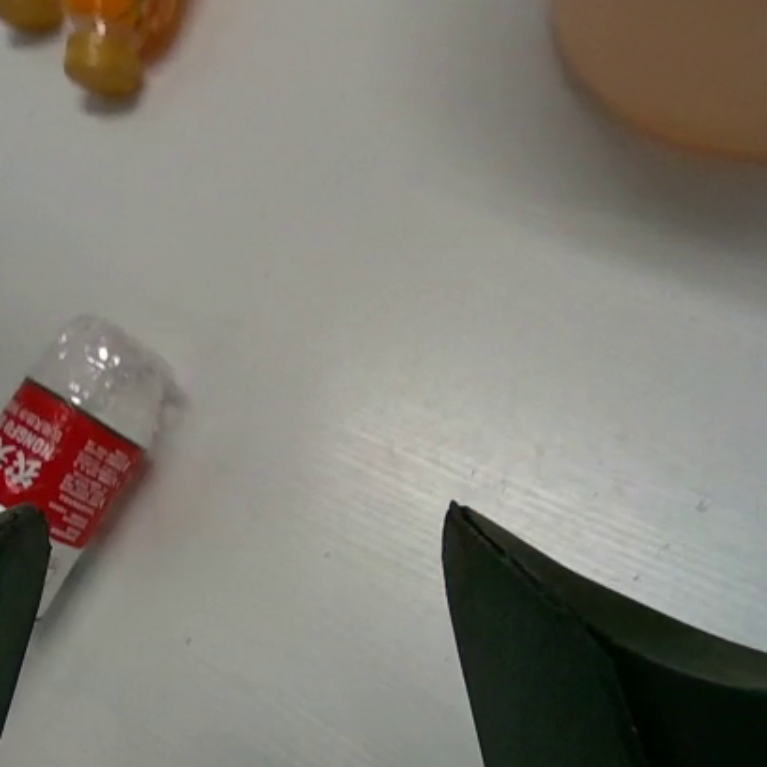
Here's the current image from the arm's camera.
Measured from the fingertips, the red label is 0.172 meters away.
Measured along the approach axis, the fingertips are short of the tall round orange plastic bin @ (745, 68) by 0.197 meters.
The side of the gripper that the tall round orange plastic bin is on is the right.
